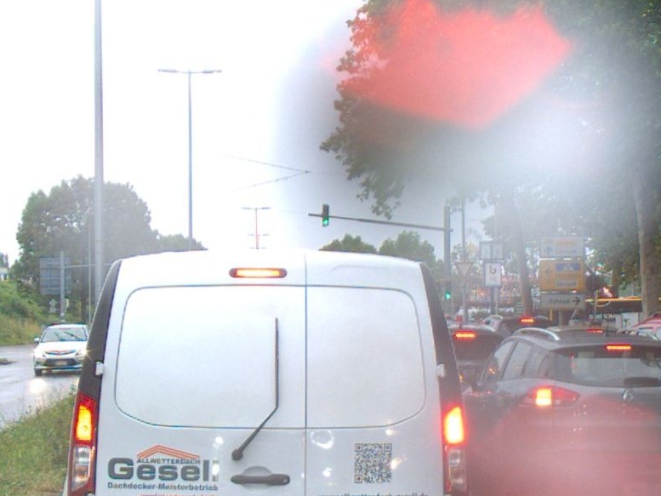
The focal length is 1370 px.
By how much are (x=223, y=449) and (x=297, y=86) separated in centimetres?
140

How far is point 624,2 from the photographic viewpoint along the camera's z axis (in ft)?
61.7

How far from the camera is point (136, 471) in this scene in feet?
17.7

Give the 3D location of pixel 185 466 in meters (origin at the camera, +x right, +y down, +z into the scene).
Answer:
(-0.57, 0.82, 5.40)

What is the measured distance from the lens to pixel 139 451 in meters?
5.47

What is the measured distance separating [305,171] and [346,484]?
1199 mm

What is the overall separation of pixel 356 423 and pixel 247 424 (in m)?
0.43

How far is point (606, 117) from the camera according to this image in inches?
1330

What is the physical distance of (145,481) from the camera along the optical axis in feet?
17.9

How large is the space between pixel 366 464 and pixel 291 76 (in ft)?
4.97

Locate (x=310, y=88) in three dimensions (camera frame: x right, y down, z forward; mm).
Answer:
(-82, -591, 5411)

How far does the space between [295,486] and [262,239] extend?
0.95 metres

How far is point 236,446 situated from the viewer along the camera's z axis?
5.41 metres

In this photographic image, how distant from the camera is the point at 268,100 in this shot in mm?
5500

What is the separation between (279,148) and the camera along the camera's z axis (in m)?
5.55

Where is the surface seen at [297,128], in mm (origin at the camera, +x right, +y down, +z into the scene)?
(-133, -448, 5448)

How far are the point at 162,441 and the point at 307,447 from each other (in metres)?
0.58

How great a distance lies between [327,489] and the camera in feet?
17.8
